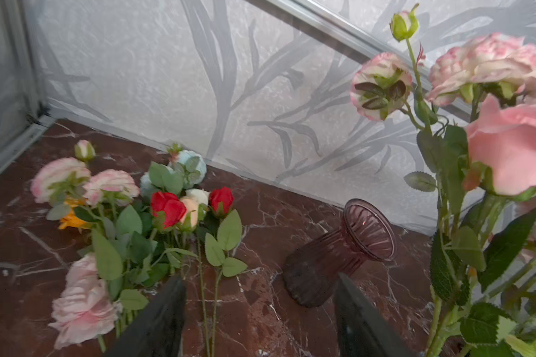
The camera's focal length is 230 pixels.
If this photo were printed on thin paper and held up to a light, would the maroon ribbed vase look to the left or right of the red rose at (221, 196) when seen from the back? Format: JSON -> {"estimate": "left"}
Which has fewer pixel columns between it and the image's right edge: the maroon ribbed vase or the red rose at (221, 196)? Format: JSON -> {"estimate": "the maroon ribbed vase"}
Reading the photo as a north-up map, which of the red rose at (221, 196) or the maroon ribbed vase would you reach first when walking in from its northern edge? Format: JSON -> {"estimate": "the red rose"}
